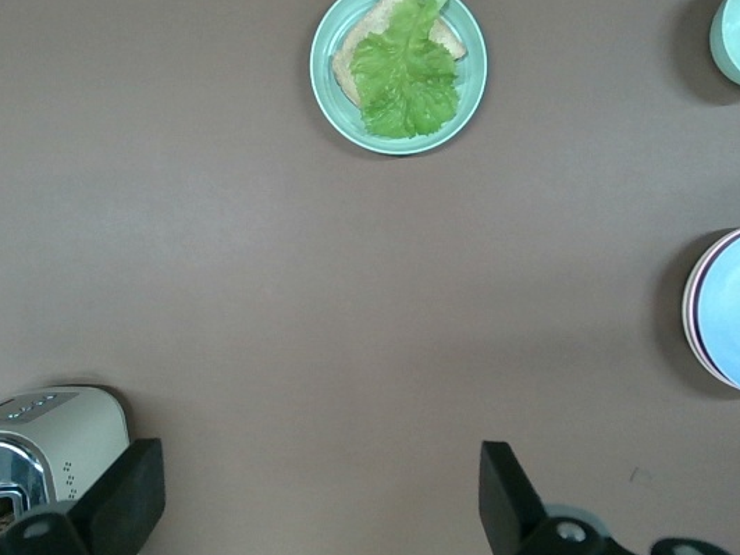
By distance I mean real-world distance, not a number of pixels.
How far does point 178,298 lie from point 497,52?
474 mm

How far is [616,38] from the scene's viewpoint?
2.068 ft

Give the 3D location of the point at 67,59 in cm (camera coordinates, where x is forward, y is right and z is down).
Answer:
(61.4, -35.5, -25.6)

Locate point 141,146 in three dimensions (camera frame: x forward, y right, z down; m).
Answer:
(0.623, -0.270, -0.154)

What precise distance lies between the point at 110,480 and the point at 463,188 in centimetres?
56.0

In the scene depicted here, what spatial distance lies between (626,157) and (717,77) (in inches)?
5.55

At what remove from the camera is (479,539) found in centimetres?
66.2

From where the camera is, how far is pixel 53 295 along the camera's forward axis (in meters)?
0.631

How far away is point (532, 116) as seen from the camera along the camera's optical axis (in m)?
0.633

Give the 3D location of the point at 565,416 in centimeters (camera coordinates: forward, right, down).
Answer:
(65.6, 23.5, 16.7)

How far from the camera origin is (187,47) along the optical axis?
0.617 meters

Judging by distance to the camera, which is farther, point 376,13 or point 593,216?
point 593,216

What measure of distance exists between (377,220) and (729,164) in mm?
422

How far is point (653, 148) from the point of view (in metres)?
0.639

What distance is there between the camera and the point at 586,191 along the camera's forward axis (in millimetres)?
640

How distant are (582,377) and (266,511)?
0.415 meters

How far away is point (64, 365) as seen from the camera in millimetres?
637

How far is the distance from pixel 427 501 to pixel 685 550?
601 millimetres

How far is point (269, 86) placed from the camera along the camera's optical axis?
2.043ft

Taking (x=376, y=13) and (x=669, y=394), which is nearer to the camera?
(x=376, y=13)
